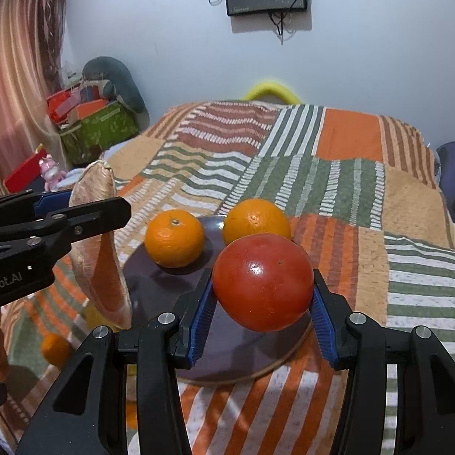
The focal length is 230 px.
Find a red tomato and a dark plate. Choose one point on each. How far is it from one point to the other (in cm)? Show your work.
Red tomato: at (263, 275), depth: about 8.8 cm
Dark plate: at (236, 352), depth: about 15.9 cm
Difference in the image plane: about 8.6 cm
Depth difference = 15.9 - 8.8 = 7.1 cm
Total distance = sqrt(difference in the image plane^2 + depth difference^2) = sqrt(8.6^2 + 7.1^2) = 11.2 cm
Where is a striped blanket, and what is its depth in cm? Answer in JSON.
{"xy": [351, 179], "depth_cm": 29.9}
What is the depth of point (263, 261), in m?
0.091
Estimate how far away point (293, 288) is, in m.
0.088
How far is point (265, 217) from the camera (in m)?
0.203
